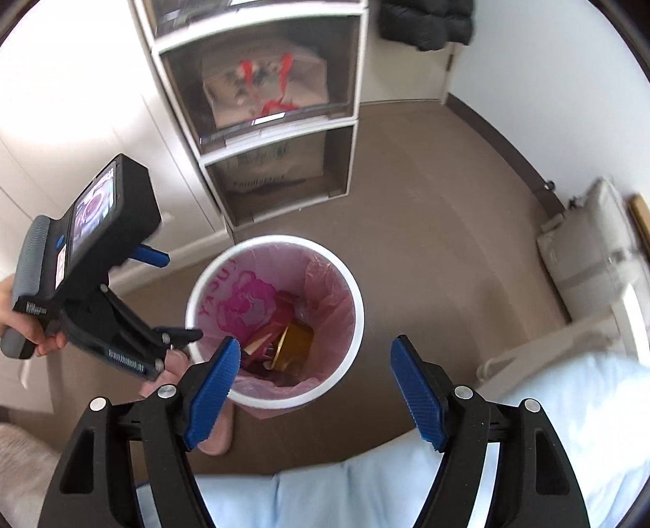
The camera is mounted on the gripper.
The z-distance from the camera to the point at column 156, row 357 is 0.145 metres.
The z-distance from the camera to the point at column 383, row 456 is 0.151 metres.
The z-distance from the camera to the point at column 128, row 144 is 0.321 metres.
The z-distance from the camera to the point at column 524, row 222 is 0.777 metres.
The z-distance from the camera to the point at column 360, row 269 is 0.683 metres.
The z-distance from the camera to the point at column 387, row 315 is 0.627 metres.
